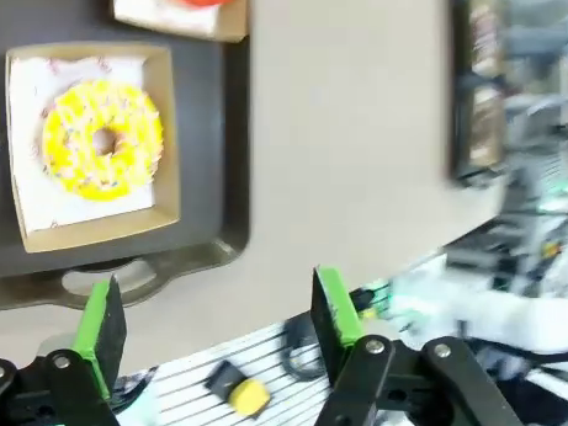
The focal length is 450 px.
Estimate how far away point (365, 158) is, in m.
0.578
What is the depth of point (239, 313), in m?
0.467
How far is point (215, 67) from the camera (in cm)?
42.2
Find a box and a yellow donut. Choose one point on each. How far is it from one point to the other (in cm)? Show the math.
Box: pixel (158, 68), depth ≈ 35.9 cm
Yellow donut: pixel (91, 107), depth ≈ 31.3 cm
Offset in the image plane ≈ 5.5 cm
Depth offset = 35.9 − 31.3 = 4.6 cm
Distance = √(offset in the image plane² + depth offset²) = √(5.5² + 4.6²) = 7.2 cm
